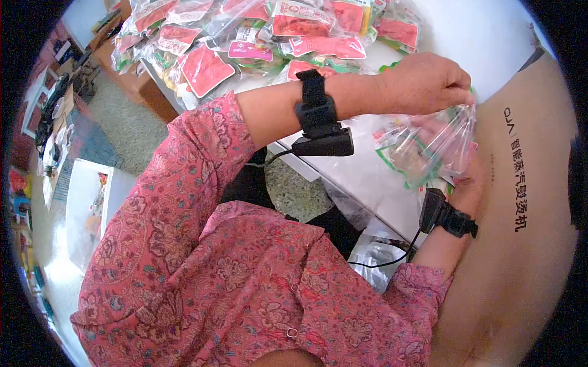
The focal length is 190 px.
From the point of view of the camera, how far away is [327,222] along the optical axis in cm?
56.2

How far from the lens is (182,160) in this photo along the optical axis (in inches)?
5.79

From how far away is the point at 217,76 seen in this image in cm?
26.9

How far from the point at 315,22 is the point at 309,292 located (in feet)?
1.508

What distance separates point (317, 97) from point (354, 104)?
0.034m

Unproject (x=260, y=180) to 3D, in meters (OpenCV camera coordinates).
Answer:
(-0.108, -0.010, 0.560)

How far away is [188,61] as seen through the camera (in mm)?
258

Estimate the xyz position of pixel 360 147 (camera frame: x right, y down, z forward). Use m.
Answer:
(0.100, -0.056, 0.281)

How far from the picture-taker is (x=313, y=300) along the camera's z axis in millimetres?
216

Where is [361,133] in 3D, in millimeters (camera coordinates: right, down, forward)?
(105, -82, 284)

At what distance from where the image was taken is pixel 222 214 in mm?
397

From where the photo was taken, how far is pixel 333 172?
29.5 centimetres

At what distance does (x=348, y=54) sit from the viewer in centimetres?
27.5

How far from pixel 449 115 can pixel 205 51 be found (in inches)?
16.16

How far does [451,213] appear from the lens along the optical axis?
210 mm

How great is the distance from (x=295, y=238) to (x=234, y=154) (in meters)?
0.173
